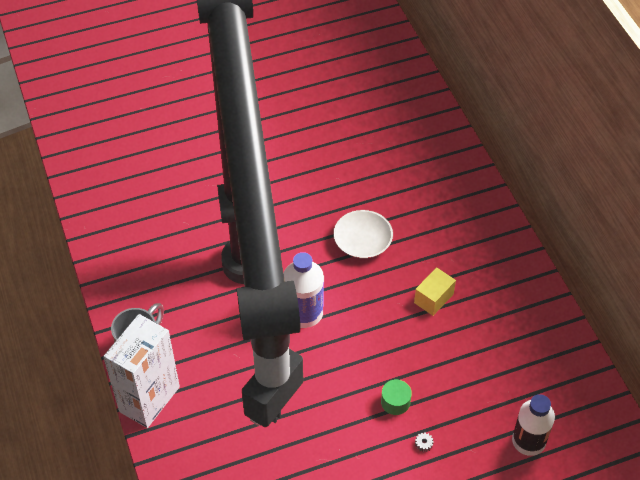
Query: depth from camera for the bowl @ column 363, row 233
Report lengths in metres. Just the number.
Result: 2.05
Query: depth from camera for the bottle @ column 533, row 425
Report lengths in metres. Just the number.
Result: 1.73
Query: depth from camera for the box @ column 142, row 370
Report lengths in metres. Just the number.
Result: 1.71
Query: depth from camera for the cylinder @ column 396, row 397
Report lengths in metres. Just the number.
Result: 1.82
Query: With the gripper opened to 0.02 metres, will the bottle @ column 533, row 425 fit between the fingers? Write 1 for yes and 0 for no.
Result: 0
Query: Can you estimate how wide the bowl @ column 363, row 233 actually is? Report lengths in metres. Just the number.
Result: 0.10
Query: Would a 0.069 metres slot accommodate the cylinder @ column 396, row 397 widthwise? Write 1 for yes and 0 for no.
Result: 1
